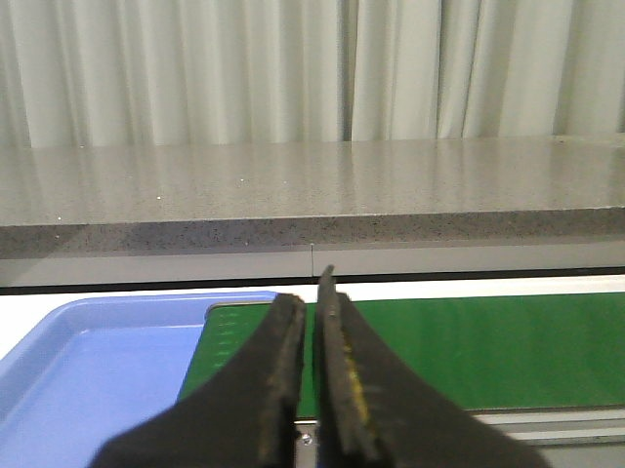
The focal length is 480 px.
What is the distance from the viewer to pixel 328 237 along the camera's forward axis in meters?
0.614

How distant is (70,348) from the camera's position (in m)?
0.498

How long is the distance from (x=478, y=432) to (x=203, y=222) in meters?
0.565

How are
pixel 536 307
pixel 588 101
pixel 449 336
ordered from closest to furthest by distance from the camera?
1. pixel 449 336
2. pixel 536 307
3. pixel 588 101

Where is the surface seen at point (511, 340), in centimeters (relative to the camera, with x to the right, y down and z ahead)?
(15.3, 9.9, 37.3)

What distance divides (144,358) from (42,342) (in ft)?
0.324

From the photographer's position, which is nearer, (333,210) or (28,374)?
(28,374)

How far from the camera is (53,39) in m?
1.083

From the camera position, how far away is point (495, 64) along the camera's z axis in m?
1.140

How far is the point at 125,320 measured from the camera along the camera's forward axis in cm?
53.4

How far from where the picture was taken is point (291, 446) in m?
0.081

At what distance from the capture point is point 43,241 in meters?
0.610

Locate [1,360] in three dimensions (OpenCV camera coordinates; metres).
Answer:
(-0.273, 0.130, 0.423)

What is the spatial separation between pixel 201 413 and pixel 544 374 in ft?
1.080

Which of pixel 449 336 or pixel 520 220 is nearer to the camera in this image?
pixel 449 336

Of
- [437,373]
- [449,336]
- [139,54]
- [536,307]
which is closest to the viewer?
[437,373]

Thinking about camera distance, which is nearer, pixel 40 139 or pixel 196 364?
pixel 196 364

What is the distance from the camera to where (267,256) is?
2.052 feet

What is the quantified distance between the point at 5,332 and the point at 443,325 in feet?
1.500

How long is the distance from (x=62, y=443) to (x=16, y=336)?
19.3 centimetres

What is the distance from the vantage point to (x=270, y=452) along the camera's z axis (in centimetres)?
6.0

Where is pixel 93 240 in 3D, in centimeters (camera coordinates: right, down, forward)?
(-27.9, 3.5, 61.1)

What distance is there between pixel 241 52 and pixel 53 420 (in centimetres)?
90.0
